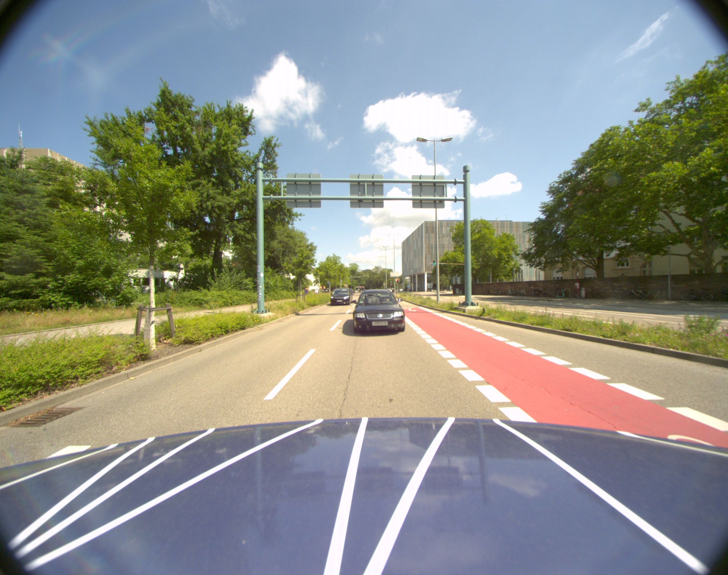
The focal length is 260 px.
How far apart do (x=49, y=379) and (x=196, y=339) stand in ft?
10.8

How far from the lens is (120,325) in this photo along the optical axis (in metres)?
10.8

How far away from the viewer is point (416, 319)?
40.4 ft

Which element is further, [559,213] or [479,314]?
[559,213]

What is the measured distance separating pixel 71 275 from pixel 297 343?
43.3 ft

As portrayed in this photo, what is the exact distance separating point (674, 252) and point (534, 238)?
14813 mm

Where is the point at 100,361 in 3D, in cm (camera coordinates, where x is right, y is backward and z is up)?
(-471, -456, -127)

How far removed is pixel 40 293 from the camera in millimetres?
11920

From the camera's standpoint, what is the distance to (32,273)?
1185cm

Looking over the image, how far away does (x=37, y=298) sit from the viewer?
12.1 meters

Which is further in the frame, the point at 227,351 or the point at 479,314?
the point at 479,314

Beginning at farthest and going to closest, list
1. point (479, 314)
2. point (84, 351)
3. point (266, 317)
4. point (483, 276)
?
point (483, 276), point (266, 317), point (479, 314), point (84, 351)

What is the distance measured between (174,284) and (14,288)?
25941mm

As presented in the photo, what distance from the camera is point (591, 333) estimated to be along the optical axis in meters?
7.28

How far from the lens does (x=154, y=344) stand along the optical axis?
6071 mm

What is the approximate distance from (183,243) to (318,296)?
1774cm

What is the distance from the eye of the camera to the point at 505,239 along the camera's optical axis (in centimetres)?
5129

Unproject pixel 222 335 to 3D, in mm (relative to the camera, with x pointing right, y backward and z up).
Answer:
(-4692, -8379, -1481)

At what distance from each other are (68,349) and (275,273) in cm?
3207

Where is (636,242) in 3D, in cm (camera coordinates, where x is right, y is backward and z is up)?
(2576, -2427, 458)

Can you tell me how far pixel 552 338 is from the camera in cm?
727

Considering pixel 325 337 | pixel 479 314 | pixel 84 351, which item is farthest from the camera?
pixel 479 314

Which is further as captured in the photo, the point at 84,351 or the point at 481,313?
the point at 481,313
